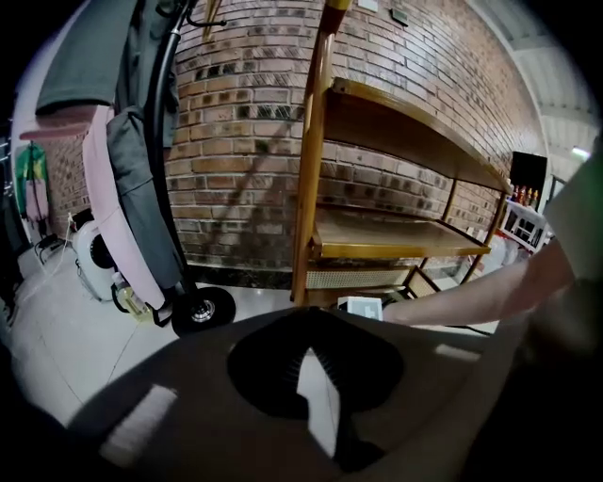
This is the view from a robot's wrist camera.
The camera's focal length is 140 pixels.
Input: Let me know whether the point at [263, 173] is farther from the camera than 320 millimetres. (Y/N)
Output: Y
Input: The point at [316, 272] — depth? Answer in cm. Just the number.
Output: 57
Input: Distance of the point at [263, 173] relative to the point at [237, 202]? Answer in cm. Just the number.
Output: 14
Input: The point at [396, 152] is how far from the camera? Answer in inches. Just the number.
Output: 13
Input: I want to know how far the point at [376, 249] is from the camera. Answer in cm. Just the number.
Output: 21
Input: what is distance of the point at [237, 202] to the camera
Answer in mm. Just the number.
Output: 477
